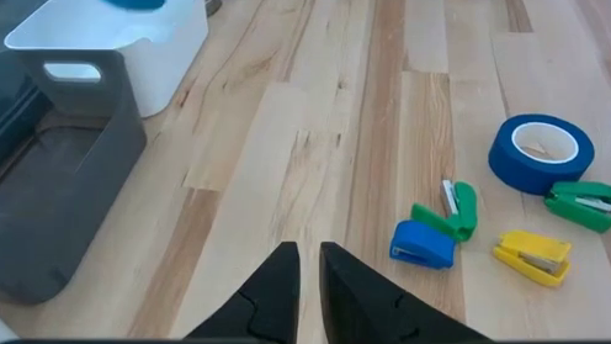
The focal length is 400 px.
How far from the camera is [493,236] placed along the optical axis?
0.278 meters

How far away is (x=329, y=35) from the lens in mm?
466

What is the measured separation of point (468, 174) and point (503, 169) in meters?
0.024

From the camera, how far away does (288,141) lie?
352 millimetres

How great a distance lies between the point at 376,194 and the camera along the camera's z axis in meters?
0.308

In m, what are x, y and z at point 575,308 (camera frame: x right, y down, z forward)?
(0.159, 0.081, 0.243)

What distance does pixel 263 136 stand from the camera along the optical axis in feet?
1.173

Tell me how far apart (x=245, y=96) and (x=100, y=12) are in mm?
227

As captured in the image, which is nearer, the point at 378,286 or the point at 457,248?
the point at 378,286

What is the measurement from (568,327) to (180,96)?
1.201 feet

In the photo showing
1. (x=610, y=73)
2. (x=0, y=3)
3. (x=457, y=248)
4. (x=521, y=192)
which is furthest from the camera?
(x=0, y=3)

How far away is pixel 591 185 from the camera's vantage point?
283mm

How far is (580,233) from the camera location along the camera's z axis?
277 mm

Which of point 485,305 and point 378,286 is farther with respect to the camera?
point 485,305

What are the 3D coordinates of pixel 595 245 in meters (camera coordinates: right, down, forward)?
(0.188, 0.048, 0.270)

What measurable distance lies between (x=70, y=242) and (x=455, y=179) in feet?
0.934

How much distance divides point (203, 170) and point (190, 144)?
3.7 centimetres

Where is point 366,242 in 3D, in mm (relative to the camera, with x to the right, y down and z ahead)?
(42, 49, 279)

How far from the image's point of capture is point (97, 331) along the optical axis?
0.242 m

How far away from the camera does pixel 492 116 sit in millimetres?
359

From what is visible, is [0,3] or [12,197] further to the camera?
[0,3]

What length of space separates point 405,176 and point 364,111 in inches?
3.30

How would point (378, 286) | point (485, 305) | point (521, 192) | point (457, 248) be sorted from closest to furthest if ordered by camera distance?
1. point (378, 286)
2. point (485, 305)
3. point (457, 248)
4. point (521, 192)
